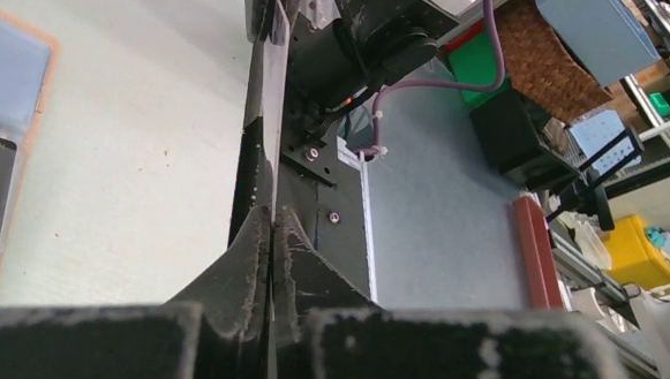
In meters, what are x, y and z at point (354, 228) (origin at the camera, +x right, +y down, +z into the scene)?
(0.015, 0.032, 0.416)

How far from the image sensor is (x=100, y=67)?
0.291m

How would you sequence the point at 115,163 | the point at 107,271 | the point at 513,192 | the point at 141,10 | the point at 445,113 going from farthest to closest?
the point at 513,192, the point at 445,113, the point at 141,10, the point at 115,163, the point at 107,271

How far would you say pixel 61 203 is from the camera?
237mm

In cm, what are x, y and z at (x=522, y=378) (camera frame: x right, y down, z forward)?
(1.1, 1.2, 3.3)

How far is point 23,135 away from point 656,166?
4.276 metres

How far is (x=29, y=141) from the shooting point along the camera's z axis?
0.765ft

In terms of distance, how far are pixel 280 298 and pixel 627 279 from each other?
4306mm

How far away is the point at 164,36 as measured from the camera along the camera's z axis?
347 millimetres

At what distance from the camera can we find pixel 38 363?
0.030 m

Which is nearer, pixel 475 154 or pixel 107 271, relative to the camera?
pixel 107 271

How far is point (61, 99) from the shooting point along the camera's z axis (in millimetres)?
261

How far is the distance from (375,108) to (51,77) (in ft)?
1.101

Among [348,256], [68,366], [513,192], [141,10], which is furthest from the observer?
[513,192]

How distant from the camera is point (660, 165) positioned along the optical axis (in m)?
3.745

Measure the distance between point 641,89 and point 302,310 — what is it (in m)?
4.103

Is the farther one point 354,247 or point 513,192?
point 513,192

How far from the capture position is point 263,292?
84 mm

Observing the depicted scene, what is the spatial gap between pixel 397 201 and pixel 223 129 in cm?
20.8

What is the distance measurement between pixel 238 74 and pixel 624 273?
4034 mm

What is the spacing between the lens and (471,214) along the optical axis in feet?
2.023

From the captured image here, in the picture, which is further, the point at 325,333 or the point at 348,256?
the point at 348,256

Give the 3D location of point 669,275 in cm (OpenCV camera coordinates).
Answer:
(229.1, 58.7, 373.6)
